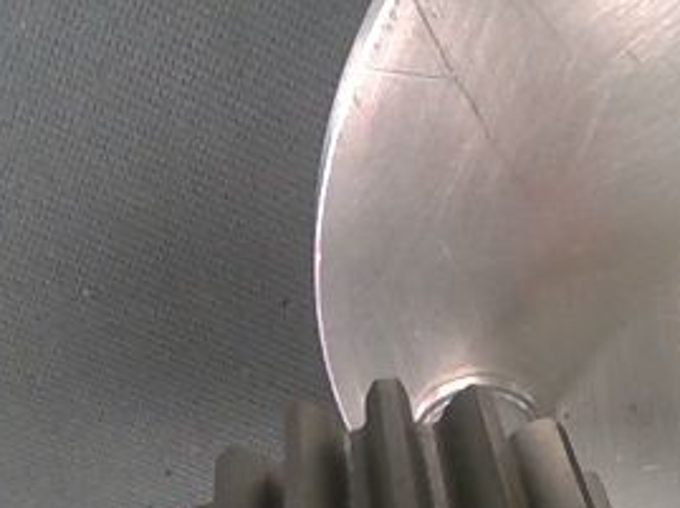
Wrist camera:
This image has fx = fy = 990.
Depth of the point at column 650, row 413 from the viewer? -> 12.7 cm
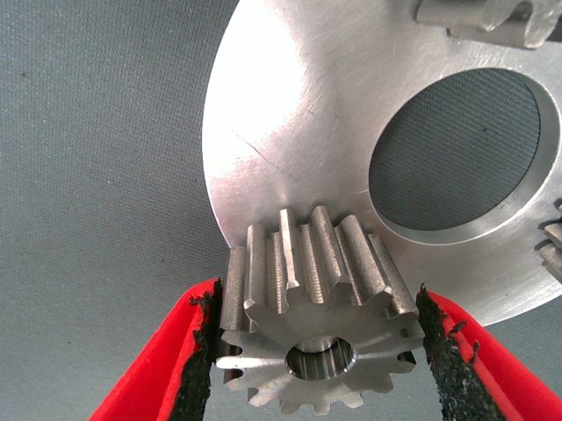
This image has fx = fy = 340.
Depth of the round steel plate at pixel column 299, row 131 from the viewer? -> 8.4 cm
